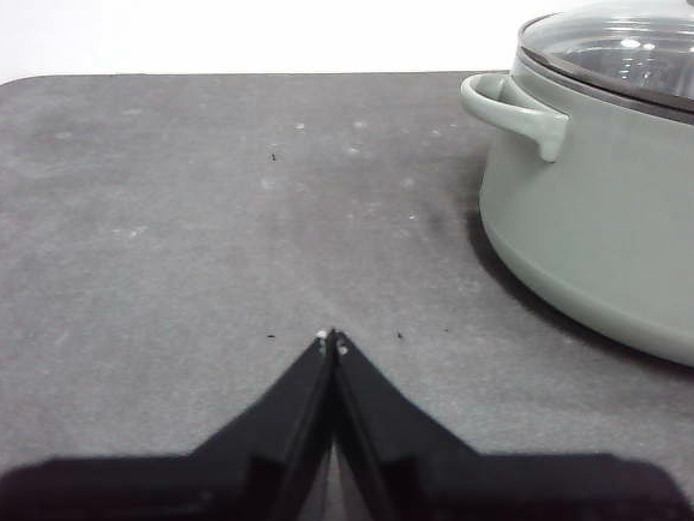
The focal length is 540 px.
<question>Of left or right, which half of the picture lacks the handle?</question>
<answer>left</answer>
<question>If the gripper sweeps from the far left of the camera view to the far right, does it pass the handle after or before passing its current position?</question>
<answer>after</answer>
